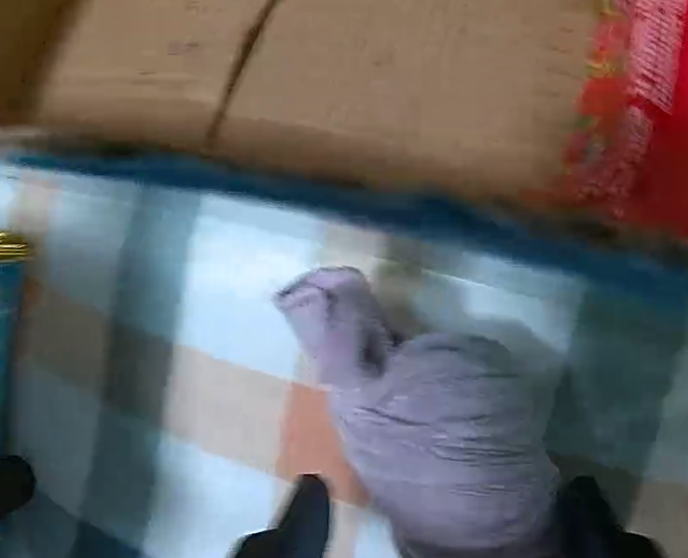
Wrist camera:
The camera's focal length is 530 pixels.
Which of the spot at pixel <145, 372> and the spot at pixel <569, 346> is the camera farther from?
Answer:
the spot at pixel <145, 372>
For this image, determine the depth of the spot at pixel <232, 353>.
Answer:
around 5.4 inches
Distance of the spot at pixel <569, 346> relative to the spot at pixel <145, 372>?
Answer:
around 4.5 inches
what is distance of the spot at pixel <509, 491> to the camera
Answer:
around 3.4 inches
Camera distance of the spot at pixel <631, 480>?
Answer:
around 4.1 inches
